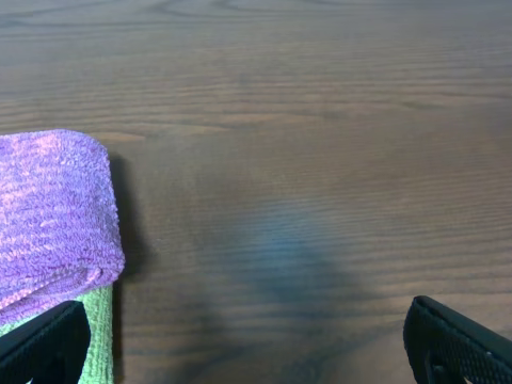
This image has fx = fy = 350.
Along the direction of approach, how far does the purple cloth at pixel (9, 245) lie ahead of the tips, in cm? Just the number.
6.5
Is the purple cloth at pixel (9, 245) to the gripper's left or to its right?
left
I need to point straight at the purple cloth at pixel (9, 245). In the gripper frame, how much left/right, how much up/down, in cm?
11.0 left, 2.3 down
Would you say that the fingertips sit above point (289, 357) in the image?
yes
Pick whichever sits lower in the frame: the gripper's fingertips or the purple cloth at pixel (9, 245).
the gripper's fingertips
